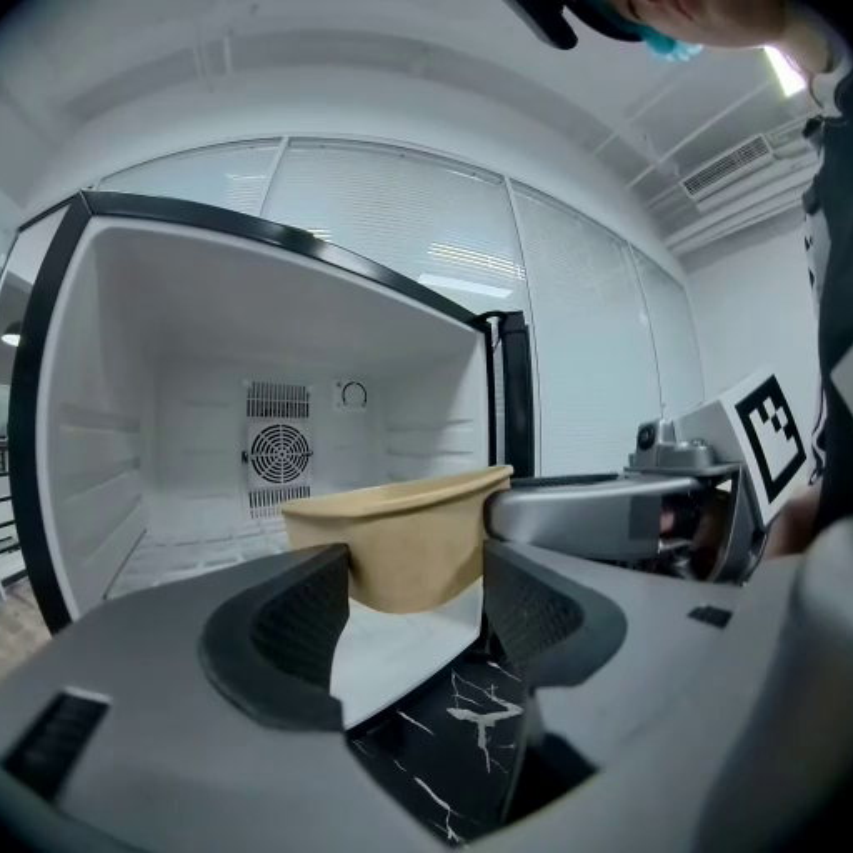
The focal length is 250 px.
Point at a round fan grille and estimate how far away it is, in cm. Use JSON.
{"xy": [279, 448], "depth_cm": 31.7}
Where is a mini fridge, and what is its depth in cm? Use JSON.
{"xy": [212, 365], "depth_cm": 27.1}
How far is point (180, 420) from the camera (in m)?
0.244
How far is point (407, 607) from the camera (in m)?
0.086
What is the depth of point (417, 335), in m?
0.288
